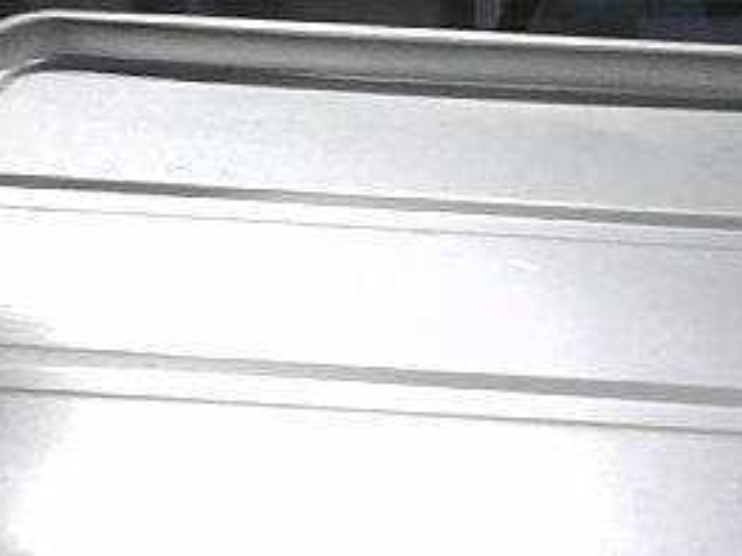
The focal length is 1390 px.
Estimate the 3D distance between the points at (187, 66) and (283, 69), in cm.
2.0
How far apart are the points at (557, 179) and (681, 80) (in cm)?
4.1
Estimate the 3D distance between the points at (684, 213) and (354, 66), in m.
0.078
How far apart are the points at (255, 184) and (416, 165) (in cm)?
3.0
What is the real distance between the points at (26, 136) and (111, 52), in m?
0.031
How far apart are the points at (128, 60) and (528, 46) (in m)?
0.083
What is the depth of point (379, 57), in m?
0.284
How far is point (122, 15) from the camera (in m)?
0.283
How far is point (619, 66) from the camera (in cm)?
28.4
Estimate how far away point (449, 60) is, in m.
0.285
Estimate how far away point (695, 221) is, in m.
0.254
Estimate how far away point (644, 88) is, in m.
0.286
